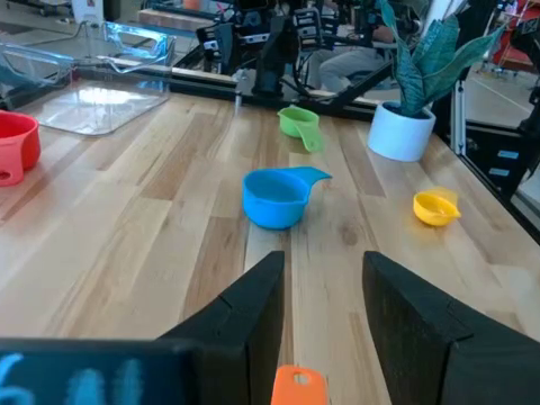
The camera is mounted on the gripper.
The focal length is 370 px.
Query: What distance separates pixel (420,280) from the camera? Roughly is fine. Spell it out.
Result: Eight centimetres
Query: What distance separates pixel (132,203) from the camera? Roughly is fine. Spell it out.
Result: Forty centimetres
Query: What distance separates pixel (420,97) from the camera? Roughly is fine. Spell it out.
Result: Fifty-six centimetres
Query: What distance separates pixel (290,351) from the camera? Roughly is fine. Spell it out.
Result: Twenty-seven centimetres
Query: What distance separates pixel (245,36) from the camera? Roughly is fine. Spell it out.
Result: Fifty-five centimetres
